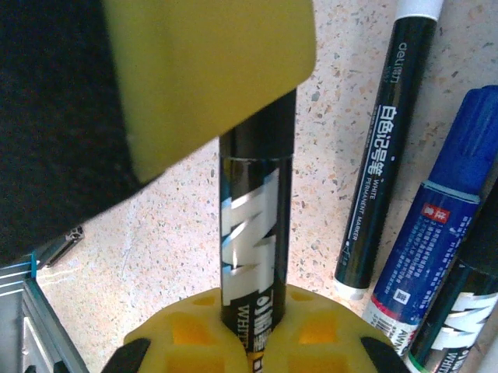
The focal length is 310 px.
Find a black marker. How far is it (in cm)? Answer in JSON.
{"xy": [417, 15], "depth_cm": 10.7}
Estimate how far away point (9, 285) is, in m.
0.56
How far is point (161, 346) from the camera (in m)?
0.06
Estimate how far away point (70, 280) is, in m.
0.41
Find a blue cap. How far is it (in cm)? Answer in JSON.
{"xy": [468, 155], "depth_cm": 9.8}
